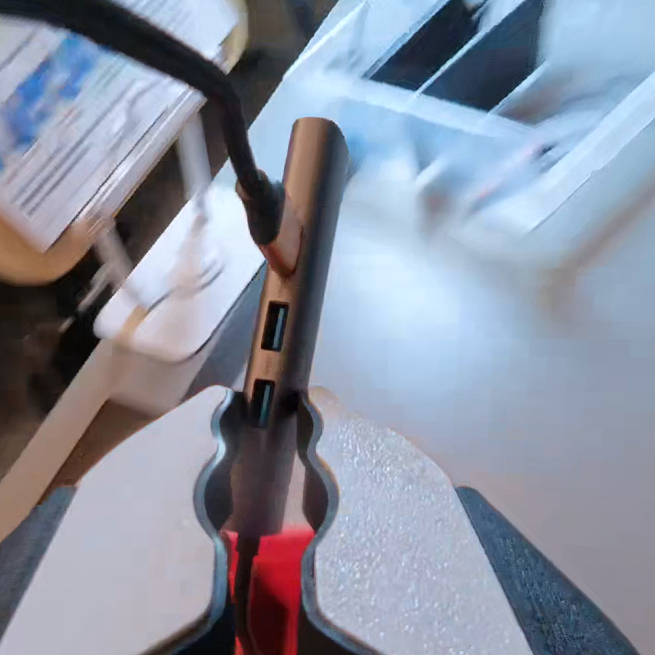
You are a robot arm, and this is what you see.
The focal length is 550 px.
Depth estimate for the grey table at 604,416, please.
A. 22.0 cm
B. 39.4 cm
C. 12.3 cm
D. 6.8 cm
B

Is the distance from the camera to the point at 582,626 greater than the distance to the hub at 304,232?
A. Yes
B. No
B

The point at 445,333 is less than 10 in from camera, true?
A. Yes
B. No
B

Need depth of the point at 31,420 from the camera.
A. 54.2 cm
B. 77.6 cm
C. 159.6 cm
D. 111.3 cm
C

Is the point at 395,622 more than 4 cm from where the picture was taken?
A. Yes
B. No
A

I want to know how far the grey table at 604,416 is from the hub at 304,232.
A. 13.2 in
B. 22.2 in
A

